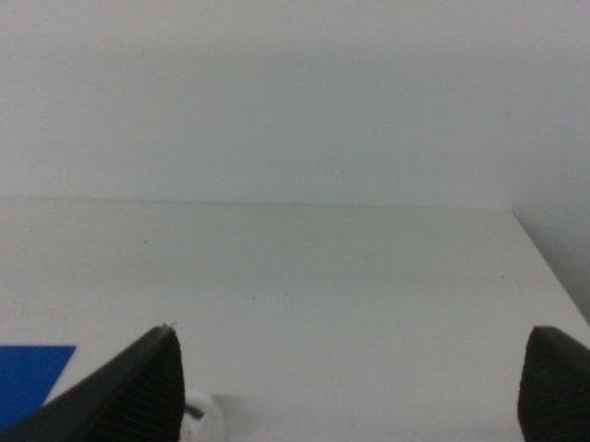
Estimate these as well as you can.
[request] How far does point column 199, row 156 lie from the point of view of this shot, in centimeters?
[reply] about 64.4 cm
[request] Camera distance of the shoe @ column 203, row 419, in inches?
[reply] about 13.4 in
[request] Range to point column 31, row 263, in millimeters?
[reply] about 511 mm
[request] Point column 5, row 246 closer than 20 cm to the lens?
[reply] no
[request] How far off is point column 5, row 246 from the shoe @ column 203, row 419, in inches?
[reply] about 12.0 in
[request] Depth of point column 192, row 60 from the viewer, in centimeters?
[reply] about 59.3 cm
